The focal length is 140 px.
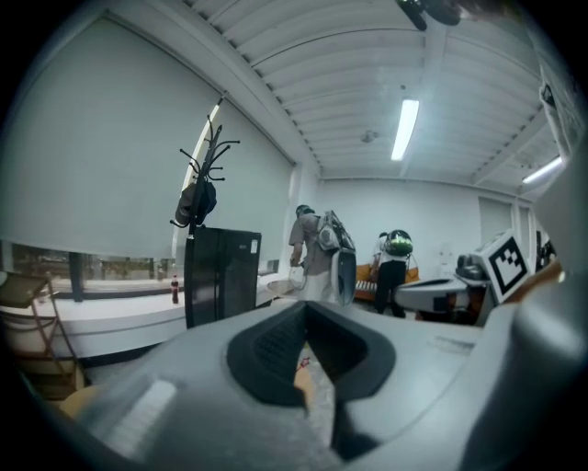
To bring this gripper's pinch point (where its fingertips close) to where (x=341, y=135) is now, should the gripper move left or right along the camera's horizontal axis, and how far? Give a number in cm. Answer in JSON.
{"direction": "right", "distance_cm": 69.8}

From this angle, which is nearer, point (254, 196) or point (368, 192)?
point (254, 196)

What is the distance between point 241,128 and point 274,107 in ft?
1.669

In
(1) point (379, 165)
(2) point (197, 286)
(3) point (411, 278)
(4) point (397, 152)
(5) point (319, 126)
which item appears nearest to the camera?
(2) point (197, 286)

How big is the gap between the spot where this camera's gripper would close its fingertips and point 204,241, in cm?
87.4

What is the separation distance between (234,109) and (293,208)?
168.6 cm

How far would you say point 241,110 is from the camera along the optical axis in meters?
1.286

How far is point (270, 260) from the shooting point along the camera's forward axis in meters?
2.297

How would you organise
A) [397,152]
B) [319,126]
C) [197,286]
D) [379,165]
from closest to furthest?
[197,286], [397,152], [319,126], [379,165]

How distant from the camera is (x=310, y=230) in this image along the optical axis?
3.882ft

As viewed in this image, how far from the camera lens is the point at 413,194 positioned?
231.9 cm

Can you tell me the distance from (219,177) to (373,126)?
216.8 centimetres

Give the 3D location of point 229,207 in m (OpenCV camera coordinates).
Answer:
(-0.734, -0.261, 1.384)

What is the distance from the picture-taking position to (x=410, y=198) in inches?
92.52

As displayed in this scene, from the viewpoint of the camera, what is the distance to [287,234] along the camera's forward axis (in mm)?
2367

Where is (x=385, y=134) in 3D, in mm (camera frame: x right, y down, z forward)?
(1351, -1500, 1670)

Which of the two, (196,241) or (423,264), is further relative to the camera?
(423,264)

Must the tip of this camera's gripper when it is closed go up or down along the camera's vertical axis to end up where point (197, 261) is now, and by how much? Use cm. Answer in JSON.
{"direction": "down", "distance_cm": 12.3}

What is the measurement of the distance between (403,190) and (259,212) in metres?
2.849

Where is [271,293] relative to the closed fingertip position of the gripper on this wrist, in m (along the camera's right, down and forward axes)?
(-0.378, 0.821, 1.724)

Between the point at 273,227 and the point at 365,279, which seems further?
the point at 365,279

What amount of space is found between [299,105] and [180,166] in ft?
5.354

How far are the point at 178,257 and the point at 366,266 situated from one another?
112.68 inches

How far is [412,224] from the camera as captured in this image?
7.503 feet

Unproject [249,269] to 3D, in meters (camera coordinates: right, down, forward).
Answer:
(-0.362, 0.280, 0.988)

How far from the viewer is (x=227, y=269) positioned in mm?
813

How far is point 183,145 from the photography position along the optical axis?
85.9cm
